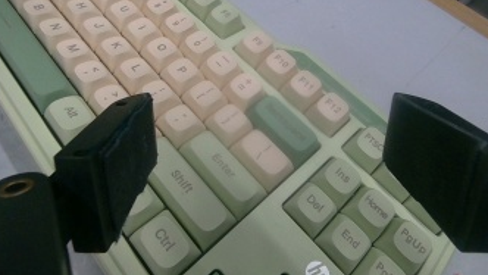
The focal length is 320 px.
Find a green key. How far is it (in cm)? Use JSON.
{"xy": [277, 121], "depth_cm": 15.7}
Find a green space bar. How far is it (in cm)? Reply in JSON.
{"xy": [44, 84], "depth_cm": 14.8}
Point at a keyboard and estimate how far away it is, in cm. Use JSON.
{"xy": [90, 24], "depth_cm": 17.5}
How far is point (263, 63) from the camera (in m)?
0.180
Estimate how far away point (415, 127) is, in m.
0.087
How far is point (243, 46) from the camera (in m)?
0.184
